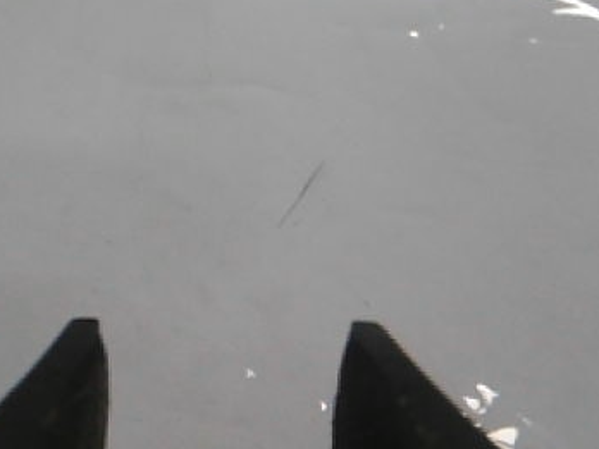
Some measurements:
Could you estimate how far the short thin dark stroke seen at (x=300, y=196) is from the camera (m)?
~0.181 metres
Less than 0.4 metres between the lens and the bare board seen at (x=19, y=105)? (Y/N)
Y
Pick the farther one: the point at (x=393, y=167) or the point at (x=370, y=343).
the point at (x=393, y=167)
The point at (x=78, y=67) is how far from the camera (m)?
~0.177 metres
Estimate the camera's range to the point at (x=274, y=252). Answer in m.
~0.180 metres
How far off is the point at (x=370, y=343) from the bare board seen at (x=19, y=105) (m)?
~0.104 metres
